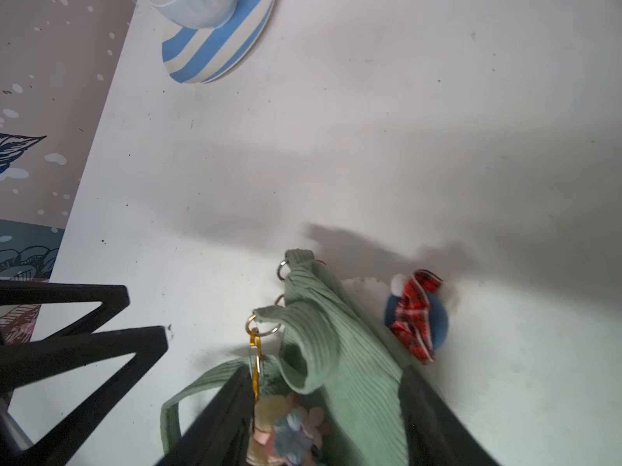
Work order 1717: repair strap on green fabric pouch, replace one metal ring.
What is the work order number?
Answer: 1717
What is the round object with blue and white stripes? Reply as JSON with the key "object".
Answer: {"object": "saucer"}
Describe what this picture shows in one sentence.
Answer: A green fabric item with metal rings and small figure charms lies on a pale surface between dark gripper fingers, with a blue and white striped saucer holding a white dish near the top left.
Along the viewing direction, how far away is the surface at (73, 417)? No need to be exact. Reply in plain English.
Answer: Depth: 12 centimetres.
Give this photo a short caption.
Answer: Gripper over a green pouch with charms
